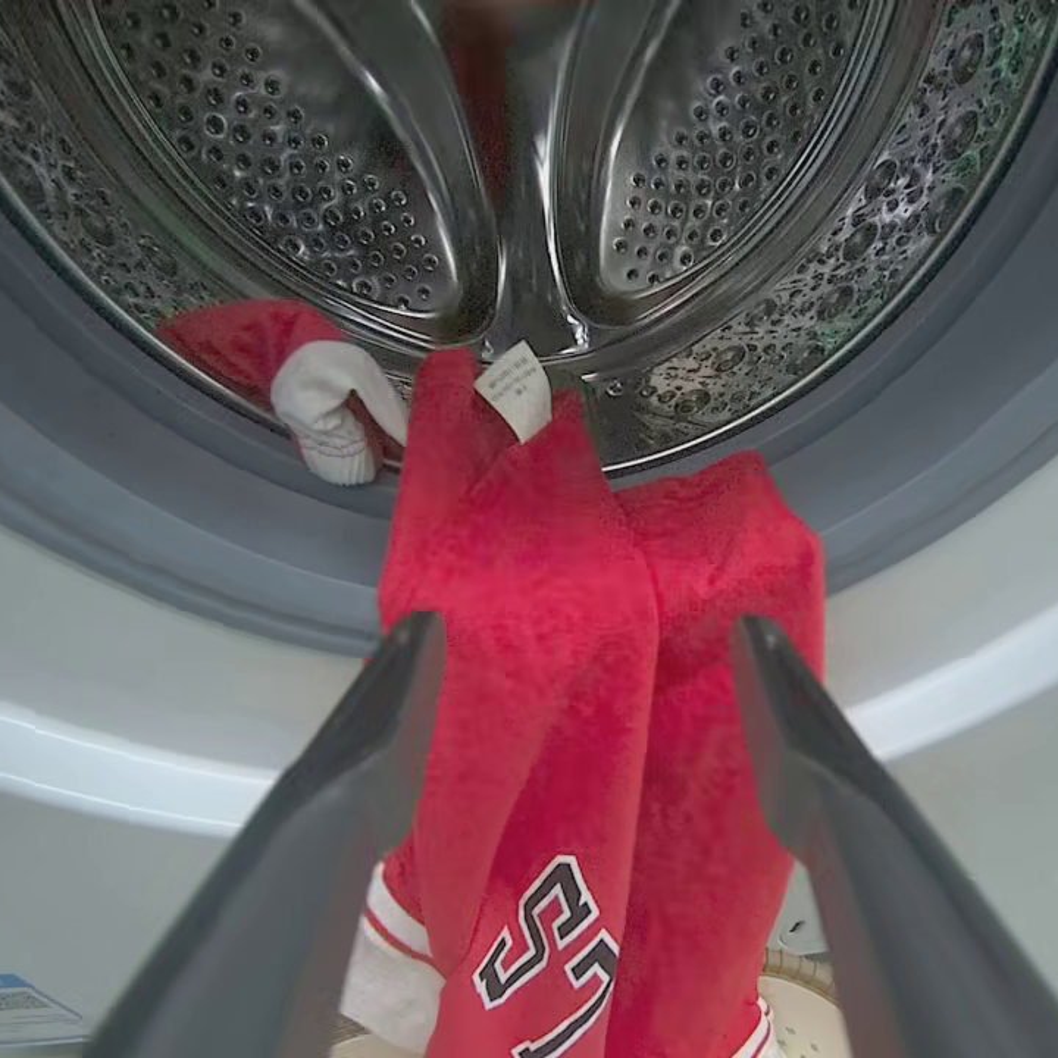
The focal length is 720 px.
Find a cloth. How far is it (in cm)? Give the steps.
Position in the image: (263, 347)
Endpoints: (218, 306), (384, 451)
Span in the image = sqrt((384 - 218)^2 + (451 - 306)^2) = 220 px
Real span: about 6.7 cm
Distance from the camera = focal length * real span / span in the image = 720 * 6.7 / 220 = 21.9 cm
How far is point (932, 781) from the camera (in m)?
0.274
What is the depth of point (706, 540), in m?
0.207
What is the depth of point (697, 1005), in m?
0.276
